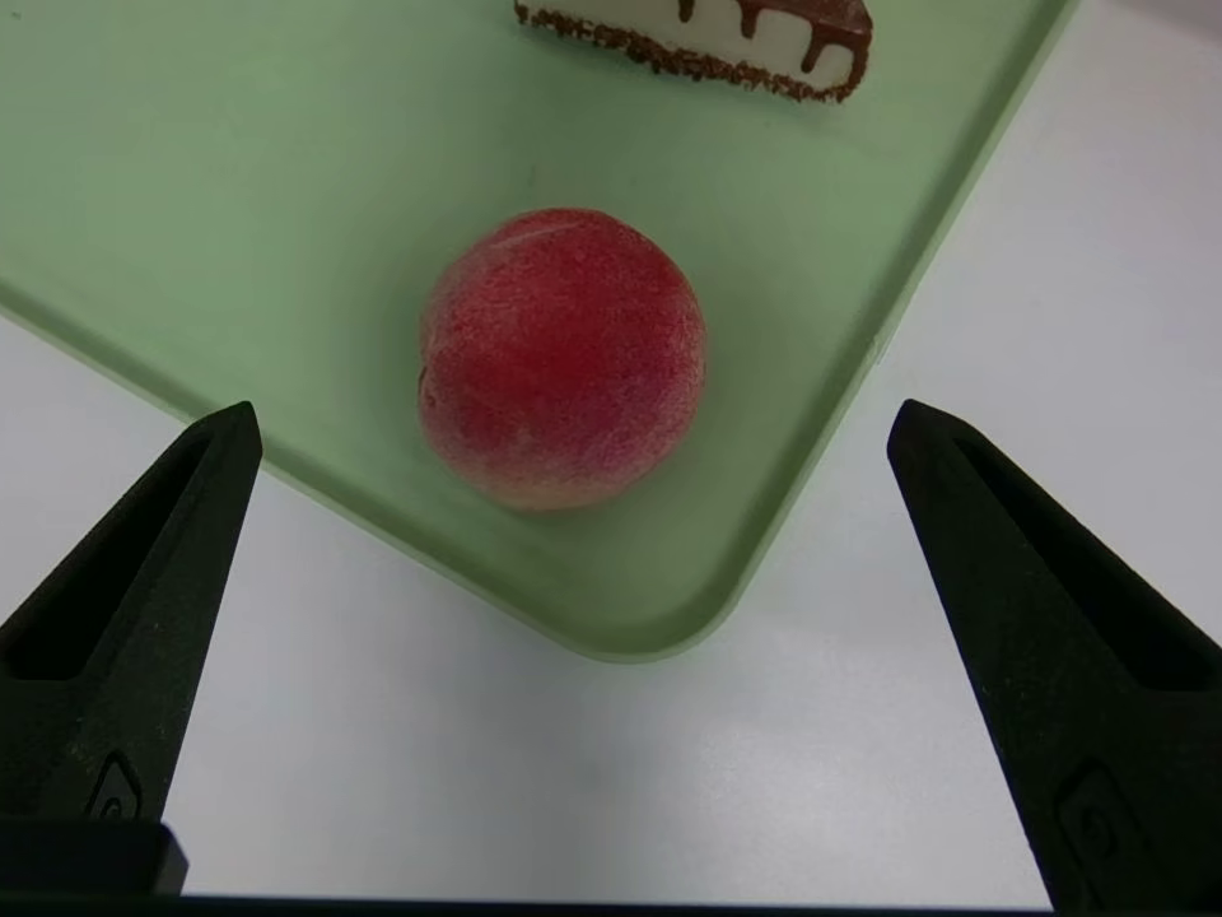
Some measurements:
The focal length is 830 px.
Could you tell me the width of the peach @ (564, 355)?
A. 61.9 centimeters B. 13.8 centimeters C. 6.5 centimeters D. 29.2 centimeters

C

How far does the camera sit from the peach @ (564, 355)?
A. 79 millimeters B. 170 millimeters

B

